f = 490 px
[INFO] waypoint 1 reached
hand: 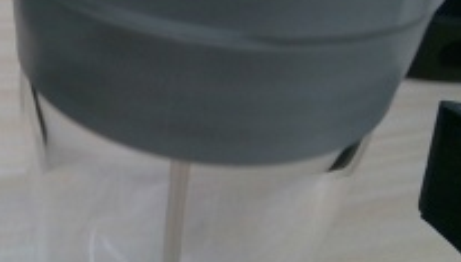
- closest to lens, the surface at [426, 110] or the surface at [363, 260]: the surface at [363, 260]
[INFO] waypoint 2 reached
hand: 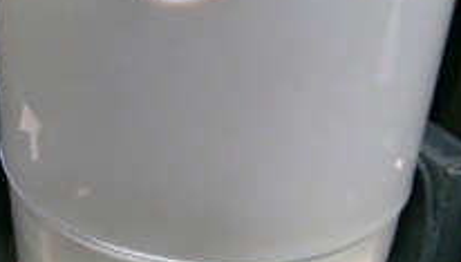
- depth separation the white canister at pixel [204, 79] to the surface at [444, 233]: 2.8cm
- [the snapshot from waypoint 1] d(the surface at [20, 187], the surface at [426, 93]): 23.4cm
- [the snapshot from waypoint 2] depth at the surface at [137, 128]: 5.6cm
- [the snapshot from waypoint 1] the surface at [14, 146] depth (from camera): 21.2cm
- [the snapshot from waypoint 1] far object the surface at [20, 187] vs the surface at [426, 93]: the surface at [426, 93]
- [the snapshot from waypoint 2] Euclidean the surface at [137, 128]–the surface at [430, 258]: 5.3cm
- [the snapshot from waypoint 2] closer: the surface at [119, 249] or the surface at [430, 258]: the surface at [119, 249]
